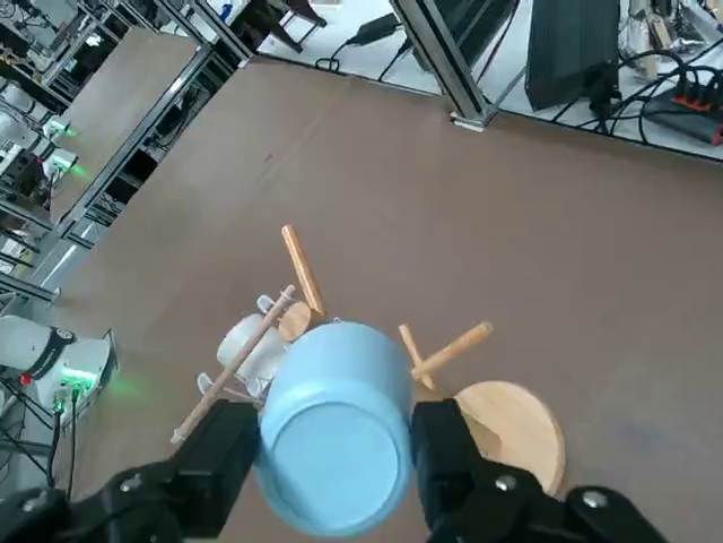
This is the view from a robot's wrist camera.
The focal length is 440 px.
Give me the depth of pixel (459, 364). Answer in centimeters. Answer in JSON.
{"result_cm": 56.4}
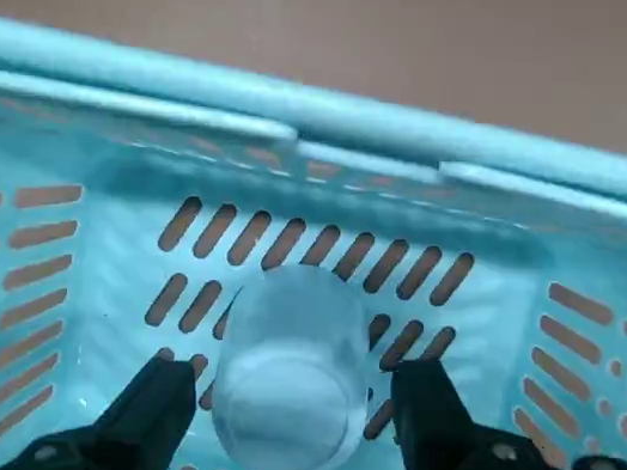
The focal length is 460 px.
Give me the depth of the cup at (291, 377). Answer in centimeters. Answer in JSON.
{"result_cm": 16.0}
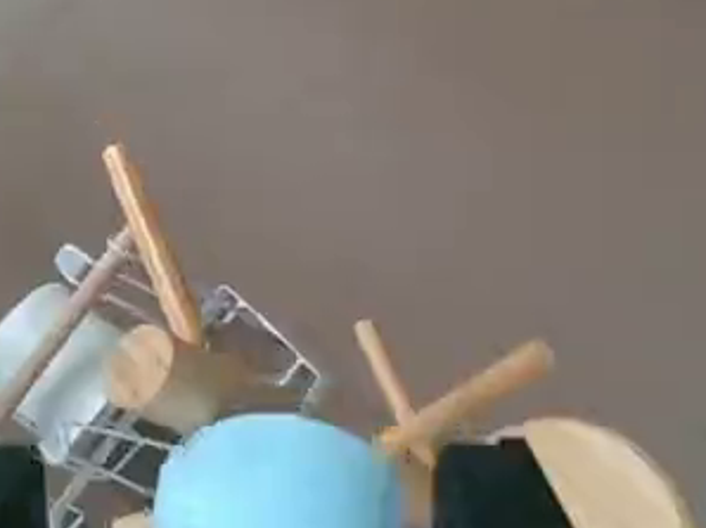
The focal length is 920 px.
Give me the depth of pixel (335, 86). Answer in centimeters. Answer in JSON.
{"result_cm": 75.2}
